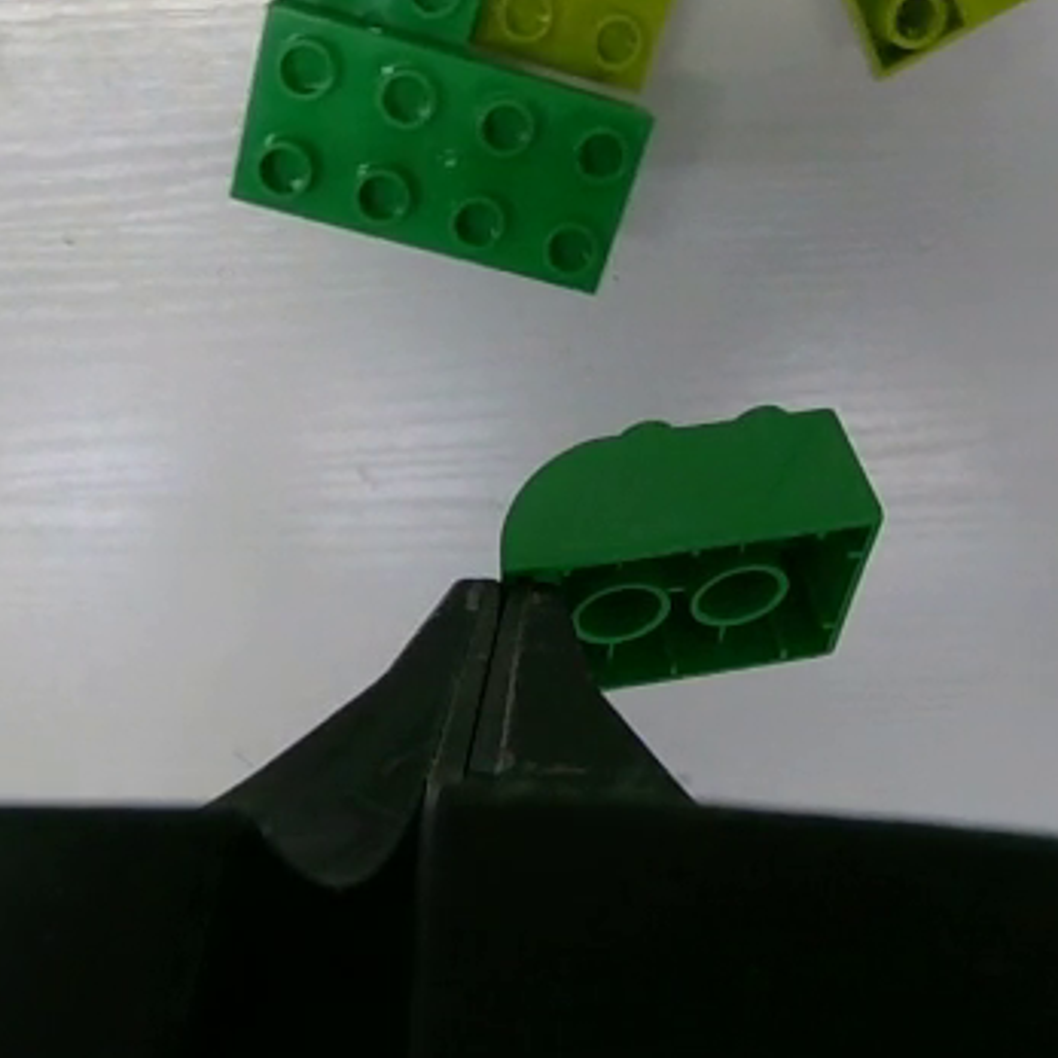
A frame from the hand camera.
Quick one: the dark green lego seen at (702, 550) narrower than 80 millimeters?
A: Yes B: No
Answer: A: Yes
Does the dark green lego seen at (702, 550) need moving right or left to be centred horizontally in the frame?
A: right B: left
Answer: B: left
